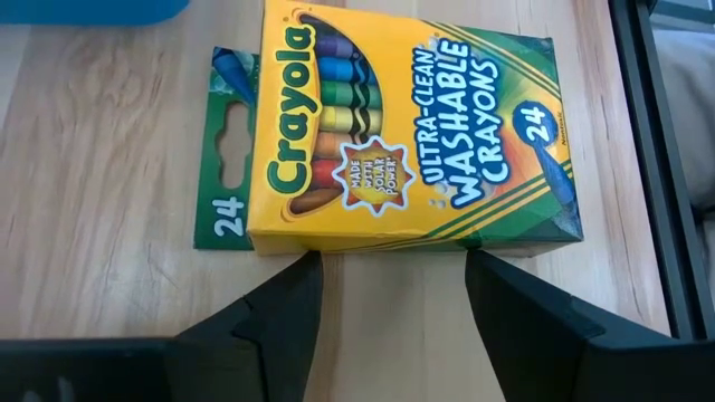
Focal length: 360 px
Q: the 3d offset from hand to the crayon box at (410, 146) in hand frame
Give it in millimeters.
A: right 4 mm, then up 36 mm, then forward 6 mm
